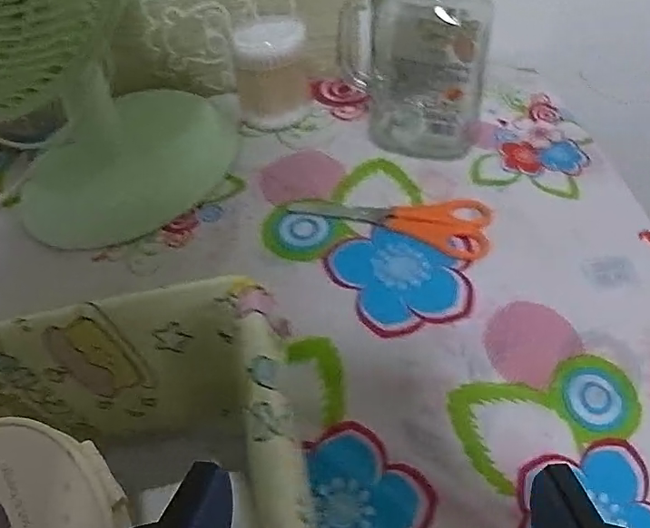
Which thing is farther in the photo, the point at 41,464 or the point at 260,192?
the point at 260,192

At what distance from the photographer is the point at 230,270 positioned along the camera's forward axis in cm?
32.3

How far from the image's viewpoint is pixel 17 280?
0.337 meters

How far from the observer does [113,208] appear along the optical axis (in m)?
0.355

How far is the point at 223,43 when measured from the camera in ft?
1.467

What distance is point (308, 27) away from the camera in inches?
17.55

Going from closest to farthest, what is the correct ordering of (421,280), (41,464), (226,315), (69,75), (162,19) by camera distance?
1. (41,464)
2. (226,315)
3. (69,75)
4. (421,280)
5. (162,19)

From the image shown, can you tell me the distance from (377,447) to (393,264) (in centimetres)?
11.3

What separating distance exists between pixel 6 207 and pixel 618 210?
1.487ft

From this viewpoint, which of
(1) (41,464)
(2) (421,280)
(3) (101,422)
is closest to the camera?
(1) (41,464)

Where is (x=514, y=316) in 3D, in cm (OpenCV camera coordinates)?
(10.1, 2.7, 28.6)

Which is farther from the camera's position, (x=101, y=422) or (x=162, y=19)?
(x=162, y=19)

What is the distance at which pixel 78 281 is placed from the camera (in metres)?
0.329

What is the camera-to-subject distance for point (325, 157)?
0.391 metres

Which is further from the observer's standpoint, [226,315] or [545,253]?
[545,253]

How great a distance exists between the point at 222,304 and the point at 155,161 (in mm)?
219

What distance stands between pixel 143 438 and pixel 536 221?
0.260m

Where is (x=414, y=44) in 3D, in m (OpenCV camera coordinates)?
(0.052, -0.137, 0.323)

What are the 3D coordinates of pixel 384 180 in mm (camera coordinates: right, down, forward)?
(39, -56, 369)

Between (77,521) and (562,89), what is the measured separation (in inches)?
22.13

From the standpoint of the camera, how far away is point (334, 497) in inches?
8.93

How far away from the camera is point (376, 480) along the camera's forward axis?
0.757 ft

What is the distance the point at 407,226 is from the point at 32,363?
0.226 metres
